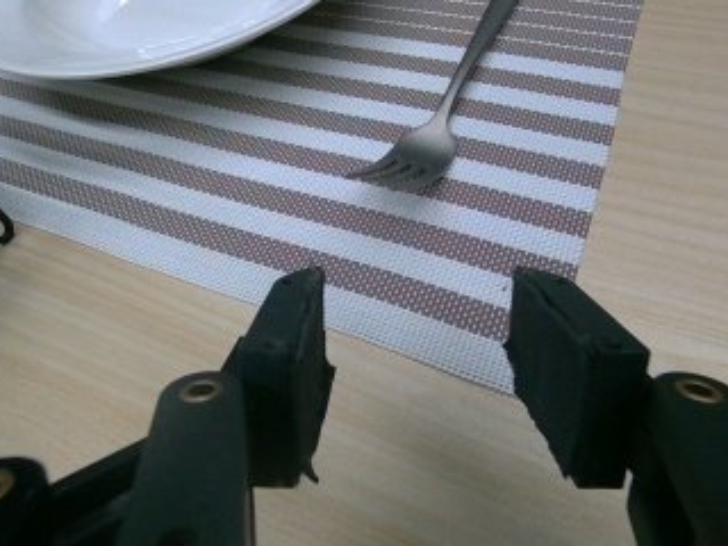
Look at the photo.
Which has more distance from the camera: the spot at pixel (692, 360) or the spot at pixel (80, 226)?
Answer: The spot at pixel (80, 226).
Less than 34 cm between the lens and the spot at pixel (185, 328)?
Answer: Yep.
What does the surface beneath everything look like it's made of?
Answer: Light-coloured wood
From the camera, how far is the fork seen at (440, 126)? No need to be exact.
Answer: Approx. 19 cm.
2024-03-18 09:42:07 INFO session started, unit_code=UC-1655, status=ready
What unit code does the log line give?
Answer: UC-1655
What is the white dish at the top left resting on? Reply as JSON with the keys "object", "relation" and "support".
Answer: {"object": "white dish", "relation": "on", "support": "striped placemat"}
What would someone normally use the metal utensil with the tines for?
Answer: Picking up and eating food
